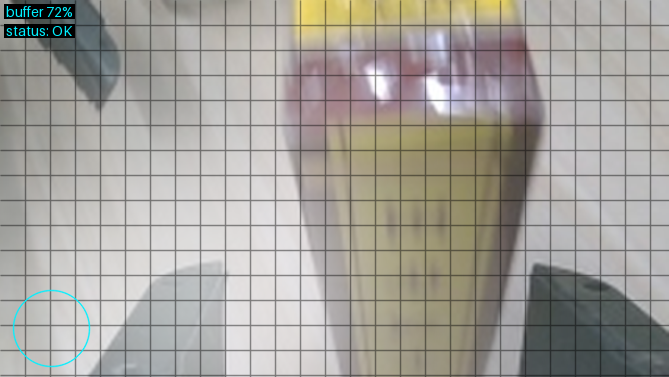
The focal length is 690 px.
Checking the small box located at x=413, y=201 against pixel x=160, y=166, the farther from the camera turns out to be pixel x=160, y=166.
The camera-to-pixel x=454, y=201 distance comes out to 3.0 inches.
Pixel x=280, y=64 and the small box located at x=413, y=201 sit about 7.3 inches from each other.
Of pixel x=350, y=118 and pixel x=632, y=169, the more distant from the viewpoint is pixel x=632, y=169.
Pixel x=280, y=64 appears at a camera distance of 10.0 inches.
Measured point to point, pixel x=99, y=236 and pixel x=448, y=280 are 6.1 inches apart.
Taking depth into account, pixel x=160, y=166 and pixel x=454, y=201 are 6.6 inches apart.
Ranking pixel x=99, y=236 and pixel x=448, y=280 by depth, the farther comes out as pixel x=99, y=236.
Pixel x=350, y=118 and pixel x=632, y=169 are 6.4 inches apart.
